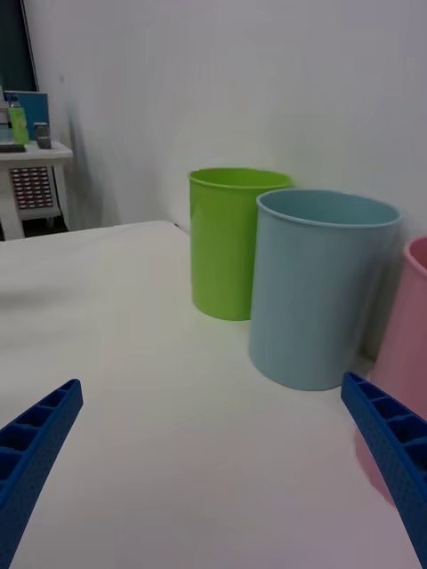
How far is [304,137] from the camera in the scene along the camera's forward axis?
535mm

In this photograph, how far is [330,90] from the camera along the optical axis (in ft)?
1.562

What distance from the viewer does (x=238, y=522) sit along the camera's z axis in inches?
11.90

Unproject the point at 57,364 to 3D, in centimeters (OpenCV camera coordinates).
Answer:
(-20.8, 10.6, 47.5)

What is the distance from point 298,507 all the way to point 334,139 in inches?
17.90

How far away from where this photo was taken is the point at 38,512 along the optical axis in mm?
303

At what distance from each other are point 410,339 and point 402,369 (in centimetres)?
2.9

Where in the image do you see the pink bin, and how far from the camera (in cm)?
[400,356], 28.8 cm

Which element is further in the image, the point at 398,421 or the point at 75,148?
the point at 75,148

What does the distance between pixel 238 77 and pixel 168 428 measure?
23.94 inches

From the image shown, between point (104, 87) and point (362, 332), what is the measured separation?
1408mm

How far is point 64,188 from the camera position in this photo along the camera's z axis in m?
2.921

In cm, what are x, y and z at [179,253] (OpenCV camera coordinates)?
(-7.3, -8.0, 84.0)

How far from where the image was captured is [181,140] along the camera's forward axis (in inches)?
35.24

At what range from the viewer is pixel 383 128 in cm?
42.3

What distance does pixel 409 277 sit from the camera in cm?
27.5

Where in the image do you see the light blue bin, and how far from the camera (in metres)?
[316,294], 0.384 metres

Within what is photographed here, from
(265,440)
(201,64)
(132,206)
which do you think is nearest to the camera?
(265,440)
